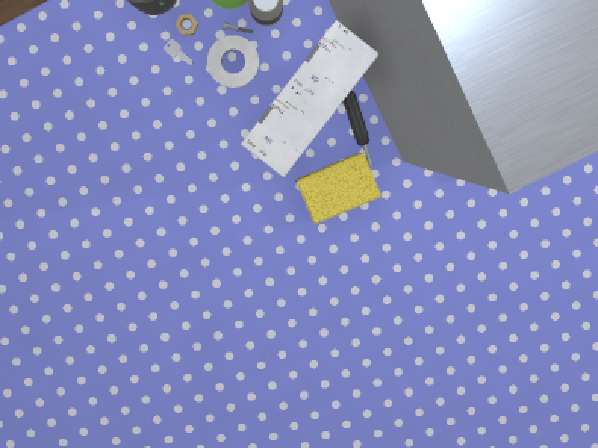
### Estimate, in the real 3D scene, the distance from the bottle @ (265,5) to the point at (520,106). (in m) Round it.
0.41

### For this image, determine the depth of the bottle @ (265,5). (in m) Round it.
0.84

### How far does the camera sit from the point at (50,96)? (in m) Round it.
0.93

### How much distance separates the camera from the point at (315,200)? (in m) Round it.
0.93

